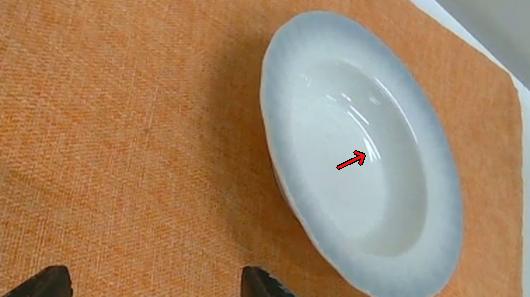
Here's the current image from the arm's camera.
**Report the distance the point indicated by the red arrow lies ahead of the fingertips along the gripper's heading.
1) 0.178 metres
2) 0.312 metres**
1)

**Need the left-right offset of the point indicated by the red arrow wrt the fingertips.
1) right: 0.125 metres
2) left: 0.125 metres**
1)

